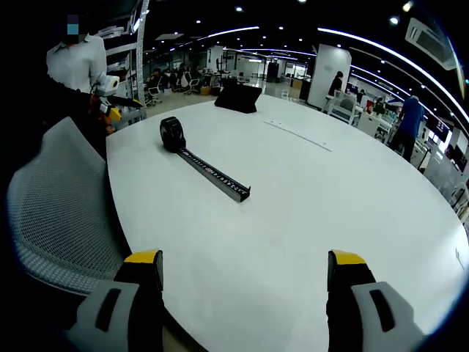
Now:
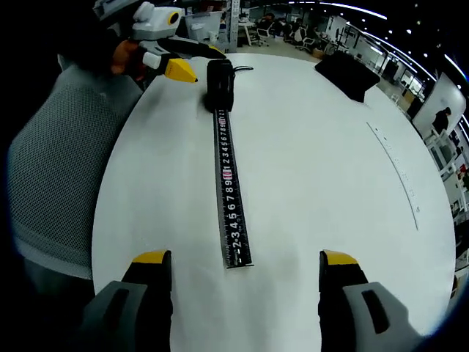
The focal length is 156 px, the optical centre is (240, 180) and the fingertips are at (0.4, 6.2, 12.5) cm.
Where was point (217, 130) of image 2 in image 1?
[191, 161]
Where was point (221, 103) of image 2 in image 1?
[178, 145]
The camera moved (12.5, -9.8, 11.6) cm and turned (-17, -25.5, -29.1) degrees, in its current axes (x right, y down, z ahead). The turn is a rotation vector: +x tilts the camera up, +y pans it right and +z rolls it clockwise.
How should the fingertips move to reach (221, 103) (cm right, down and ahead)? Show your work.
In image 1: (178, 145)
Lens distortion: small
Corrected for the turn = (178, 145) rotated by (17, 25.5, 29.1) degrees = (284, 84)
Disparity in x = 284 - 221 = 63 px
Pixels from centre = 284 - 240 = 44 px
Depth = (focal length * move right - pixels from centre * move ahead) / disparity = (156 * 12.5 - 44 * 11.6) / 63 = (1950 - 510.4) / 63 = 1439.6 / 63 = 22.9 cm
Right of the camera: about -3.0 cm
Down from the camera: about -12.3 cm
Offset = (right, down, depth) - fingertips = (-3.0, -12.3, 22.9) - (0.4, 6.2, 12.5) = (-3.4, -18.5, 10.4) cm
Between the fingers? no
